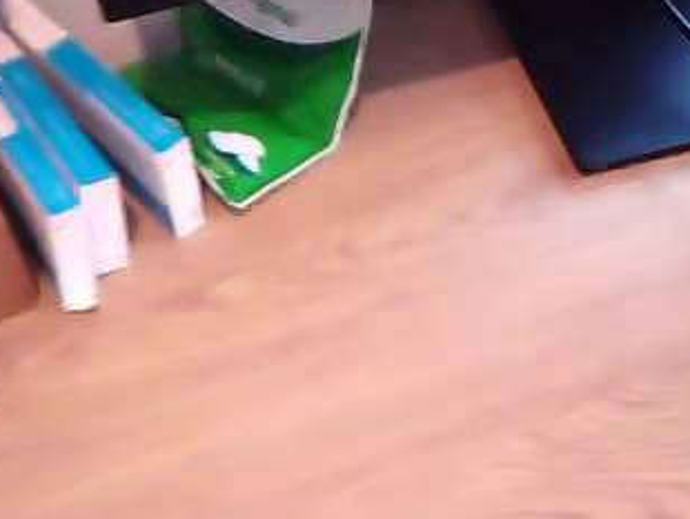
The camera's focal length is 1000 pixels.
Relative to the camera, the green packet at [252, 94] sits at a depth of 49.8 centimeters.
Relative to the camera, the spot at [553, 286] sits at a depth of 42.4 centimeters.
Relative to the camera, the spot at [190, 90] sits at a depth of 50.3 centimeters.
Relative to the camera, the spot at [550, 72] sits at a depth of 49.4 centimeters.
